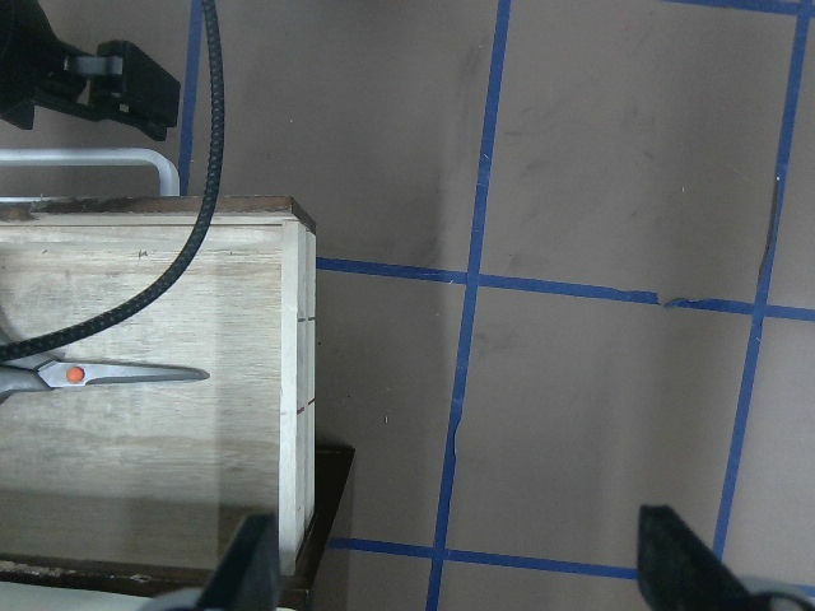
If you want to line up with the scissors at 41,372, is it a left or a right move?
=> Left, no doubt.
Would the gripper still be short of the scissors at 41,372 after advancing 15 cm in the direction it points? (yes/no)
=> yes
